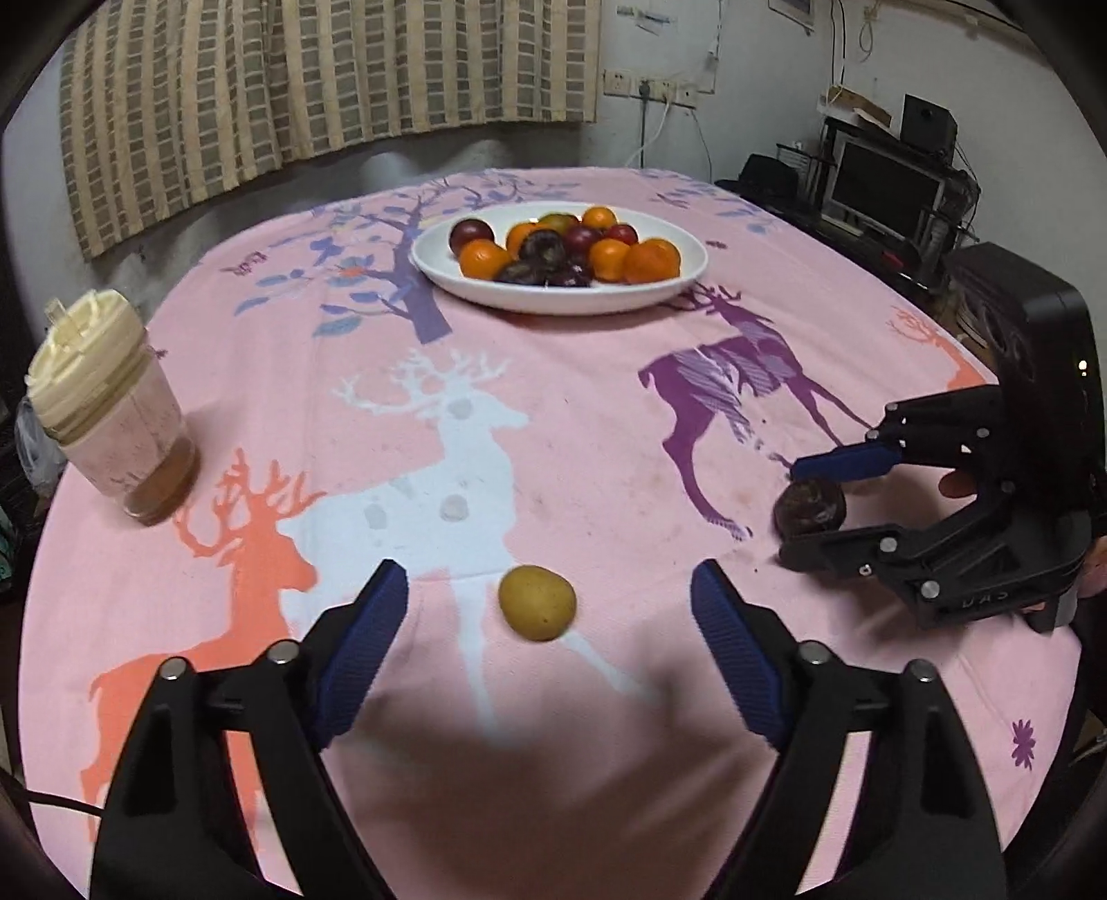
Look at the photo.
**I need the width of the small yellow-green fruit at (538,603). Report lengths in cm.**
2.9 centimeters

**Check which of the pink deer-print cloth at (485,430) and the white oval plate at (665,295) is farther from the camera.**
The white oval plate

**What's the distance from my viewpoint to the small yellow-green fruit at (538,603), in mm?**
134 millimeters

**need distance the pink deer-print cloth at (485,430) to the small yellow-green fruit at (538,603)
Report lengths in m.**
0.106 meters

